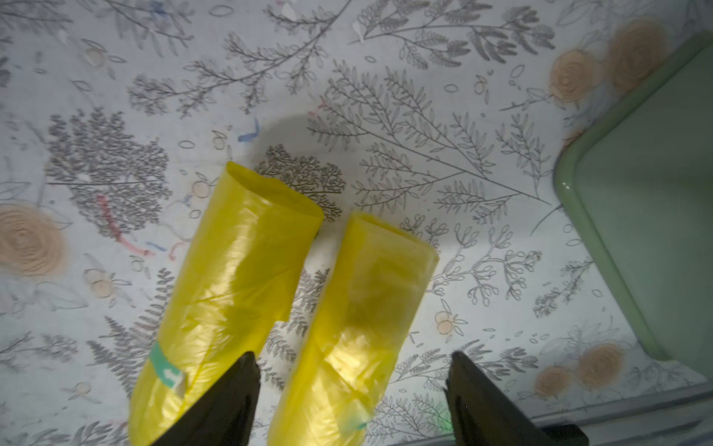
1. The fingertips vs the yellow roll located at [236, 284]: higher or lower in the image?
Lower.
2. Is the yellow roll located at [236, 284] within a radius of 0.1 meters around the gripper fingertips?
Yes.
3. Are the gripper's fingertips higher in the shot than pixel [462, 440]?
Yes.
